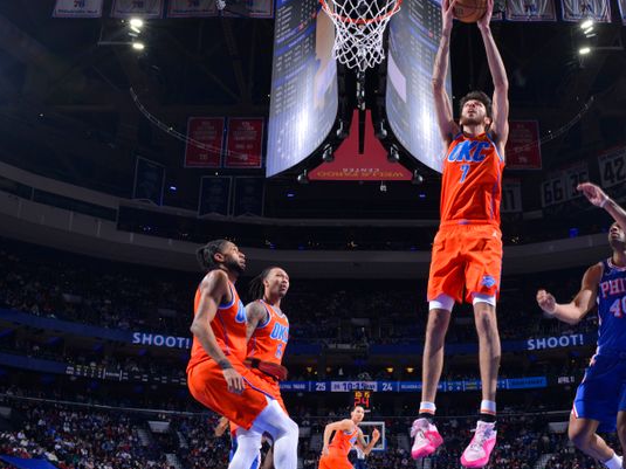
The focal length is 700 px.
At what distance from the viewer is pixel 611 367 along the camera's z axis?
19.0 ft

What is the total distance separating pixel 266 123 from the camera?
2691 centimetres

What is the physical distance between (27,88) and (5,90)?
4.97 feet

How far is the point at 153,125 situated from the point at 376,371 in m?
18.2

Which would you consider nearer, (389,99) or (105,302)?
(389,99)

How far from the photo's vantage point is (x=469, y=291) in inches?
203

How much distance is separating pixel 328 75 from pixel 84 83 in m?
18.9

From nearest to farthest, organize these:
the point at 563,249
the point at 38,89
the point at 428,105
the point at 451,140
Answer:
the point at 451,140 → the point at 428,105 → the point at 38,89 → the point at 563,249

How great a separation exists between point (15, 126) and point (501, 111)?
35145 mm

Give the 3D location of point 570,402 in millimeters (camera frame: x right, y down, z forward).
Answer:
(14079, 9233, 37484)

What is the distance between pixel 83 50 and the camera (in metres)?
27.9

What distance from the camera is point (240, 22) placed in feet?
89.6

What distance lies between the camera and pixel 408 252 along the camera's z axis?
39705mm

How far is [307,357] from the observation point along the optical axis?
129 feet

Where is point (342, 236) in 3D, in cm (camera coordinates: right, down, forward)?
(172, 14, 4088)

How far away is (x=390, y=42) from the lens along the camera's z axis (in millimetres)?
15809

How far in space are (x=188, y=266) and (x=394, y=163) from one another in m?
22.5

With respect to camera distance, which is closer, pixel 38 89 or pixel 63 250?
pixel 38 89

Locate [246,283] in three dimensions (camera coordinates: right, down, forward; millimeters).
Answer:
(-3947, 2945, 42641)

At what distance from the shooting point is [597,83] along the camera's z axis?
1218 inches

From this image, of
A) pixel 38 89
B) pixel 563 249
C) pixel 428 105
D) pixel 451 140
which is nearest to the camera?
pixel 451 140

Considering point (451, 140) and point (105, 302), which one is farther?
point (105, 302)

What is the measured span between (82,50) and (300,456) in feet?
67.0
